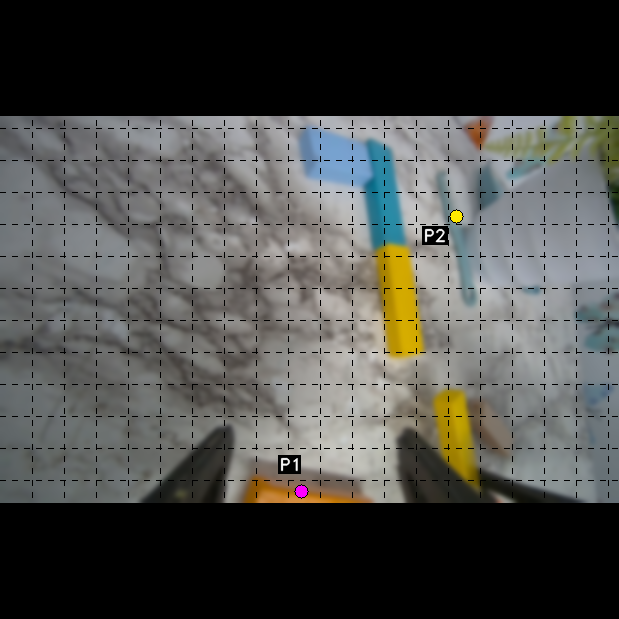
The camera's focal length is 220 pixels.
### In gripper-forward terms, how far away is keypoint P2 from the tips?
22.4 cm

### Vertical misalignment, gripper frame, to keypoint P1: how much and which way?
down 5.0 cm

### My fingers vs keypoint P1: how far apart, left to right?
left 0.6 cm

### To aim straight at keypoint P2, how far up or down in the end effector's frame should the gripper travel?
up 6.7 cm

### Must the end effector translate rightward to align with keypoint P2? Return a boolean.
true

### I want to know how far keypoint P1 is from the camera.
12.1 cm

